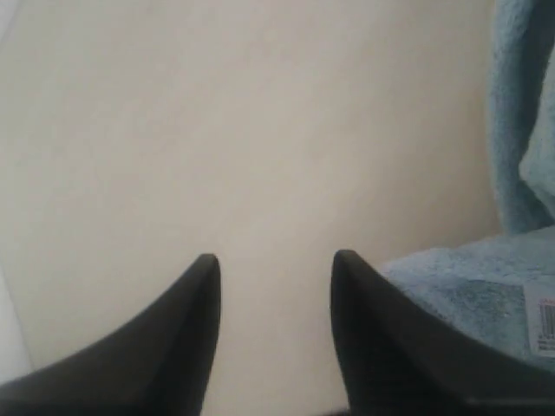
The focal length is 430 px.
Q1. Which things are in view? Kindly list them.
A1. Two dark gripper fingers, light blue fabric, a white barcode label, a beige surface and a pale area at the left edge.

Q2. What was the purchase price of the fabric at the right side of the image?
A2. The photo cannot show its price.

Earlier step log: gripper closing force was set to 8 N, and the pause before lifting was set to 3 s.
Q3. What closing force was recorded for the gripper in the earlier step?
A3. It was 8 N.

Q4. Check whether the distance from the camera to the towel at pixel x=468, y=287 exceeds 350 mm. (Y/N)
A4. N

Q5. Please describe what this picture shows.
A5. The picture shows two dark gripper fingers above a plain beige surface, with light blue fabric bearing a barcode label on the right and a pale white area along the left edge.

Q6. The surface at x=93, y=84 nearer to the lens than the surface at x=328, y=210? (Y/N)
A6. N

